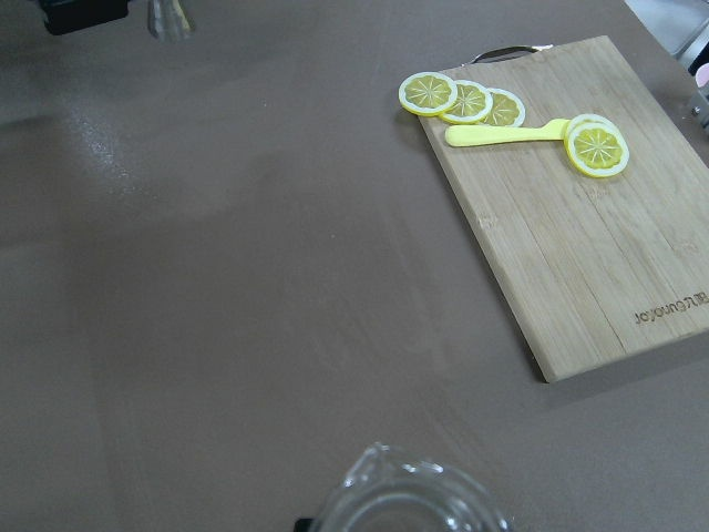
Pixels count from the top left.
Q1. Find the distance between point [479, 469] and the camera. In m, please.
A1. ~0.375 metres.

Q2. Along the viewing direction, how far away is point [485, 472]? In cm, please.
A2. ~37.4 centimetres.

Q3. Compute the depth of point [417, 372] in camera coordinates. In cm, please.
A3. ~40.6 centimetres.

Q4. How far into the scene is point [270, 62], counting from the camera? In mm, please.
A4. ~556 millimetres.

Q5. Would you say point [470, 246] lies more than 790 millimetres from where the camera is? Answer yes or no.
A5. No.

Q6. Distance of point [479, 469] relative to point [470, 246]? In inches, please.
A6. ~7.4 inches.

